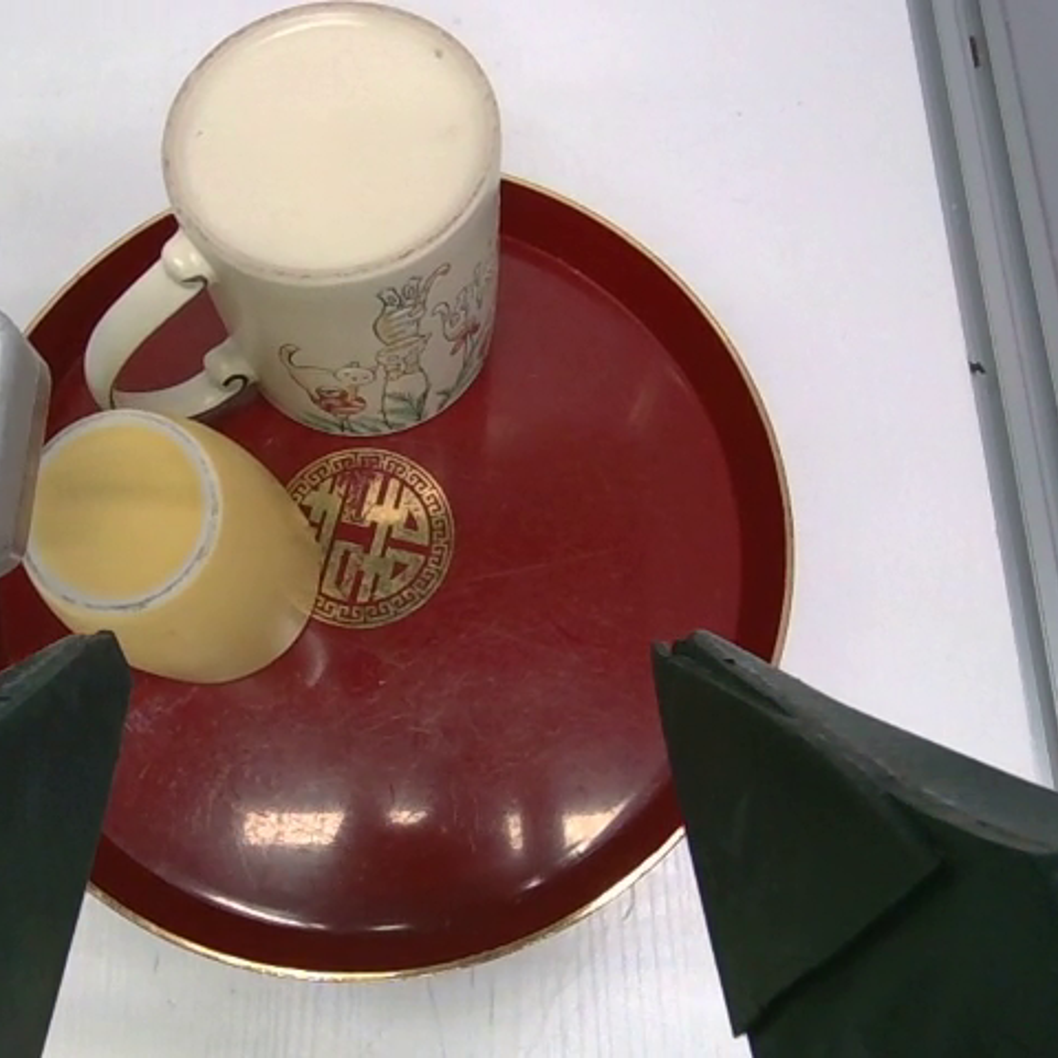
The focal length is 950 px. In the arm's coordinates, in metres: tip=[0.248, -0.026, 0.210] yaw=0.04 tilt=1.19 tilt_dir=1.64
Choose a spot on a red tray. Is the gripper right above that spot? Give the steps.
Red tray: pixel (391, 803)
Spot straight below the gripper: (442, 756)
Error right in the image ≈ -0.019 m
Error up in the image ≈ -0.015 m
Image right, in the arm's axes = (cos(yaw), sin(yaw)) = (cos(0.04), sin(0.04)) = (0.999, 0.040)
Image up, in the arm's axes = (-sin(yaw), cos(yaw)) = (-0.040, 0.999)
Move = error right * image right + error up * image up = -0.019 * (0.999, 0.040) + (-0.015) * (-0.040, 0.999) = (-0.018, -0.016) m
Goal = tip + move = (0.248, -0.026) + (-0.018, -0.016) = (0.230, -0.042) m
Length of the move = sqrt((-0.018)^2 + (-0.016)^2) = 0.024 m
Lined up (within 0.02 m)? 0.024 >= 0.02, so no
